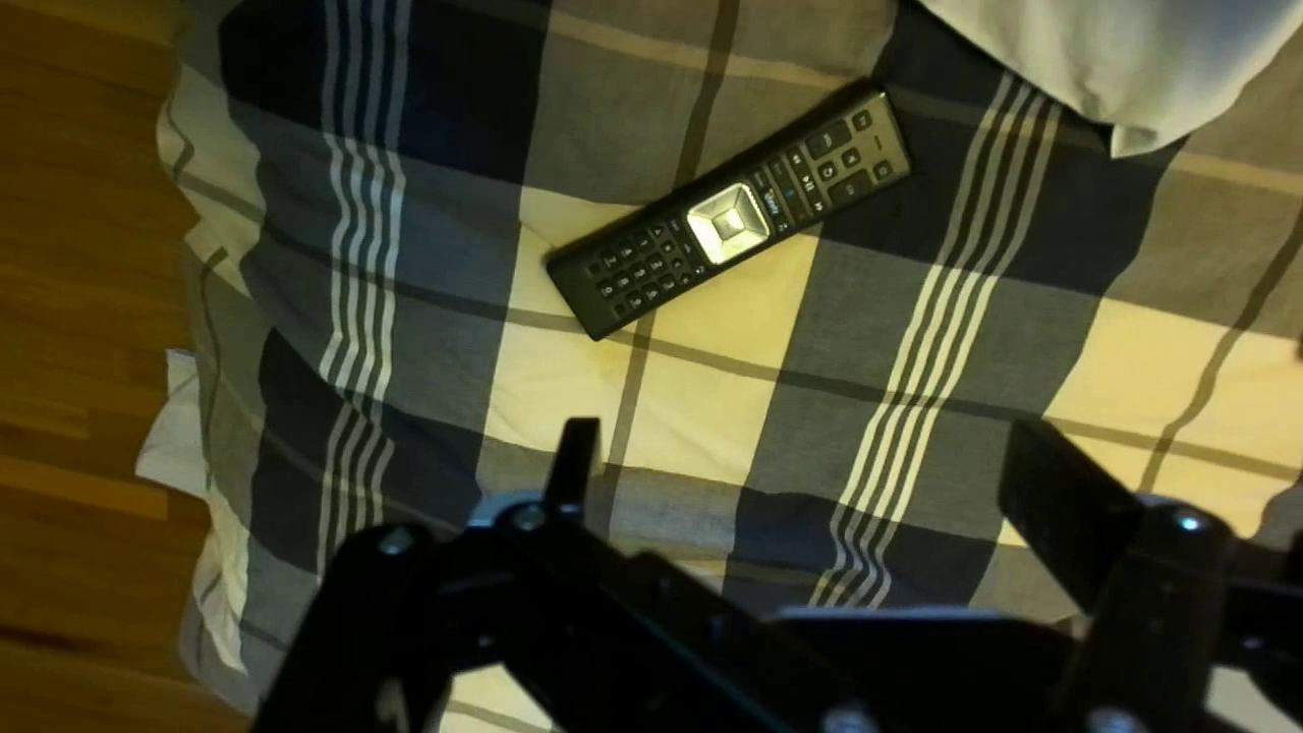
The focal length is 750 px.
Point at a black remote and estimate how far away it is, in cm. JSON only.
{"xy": [835, 156], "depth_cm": 36.5}
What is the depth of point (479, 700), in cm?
50.8
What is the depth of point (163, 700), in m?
1.440
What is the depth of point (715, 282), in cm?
40.0
